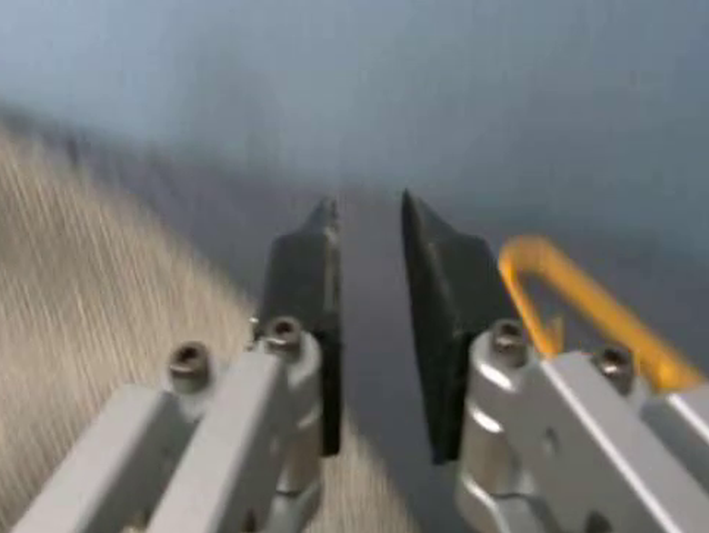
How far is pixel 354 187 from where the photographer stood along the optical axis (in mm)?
536

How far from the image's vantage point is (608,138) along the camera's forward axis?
1.330 feet

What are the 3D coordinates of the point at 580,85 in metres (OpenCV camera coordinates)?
(0.185, -0.111, 0.394)

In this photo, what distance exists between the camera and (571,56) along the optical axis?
38.6 centimetres

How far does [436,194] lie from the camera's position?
1.633ft

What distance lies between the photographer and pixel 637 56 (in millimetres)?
368

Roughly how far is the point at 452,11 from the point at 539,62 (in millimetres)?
79

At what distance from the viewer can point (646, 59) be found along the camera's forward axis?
0.367m

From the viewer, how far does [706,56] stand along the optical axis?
0.351 m

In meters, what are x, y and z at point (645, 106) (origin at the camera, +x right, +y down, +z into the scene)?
(0.230, -0.095, 0.383)

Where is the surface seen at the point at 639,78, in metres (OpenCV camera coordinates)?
(0.222, -0.110, 0.376)

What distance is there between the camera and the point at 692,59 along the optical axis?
1.167 ft

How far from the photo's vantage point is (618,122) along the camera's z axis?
39.6cm

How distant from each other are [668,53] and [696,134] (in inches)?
2.19
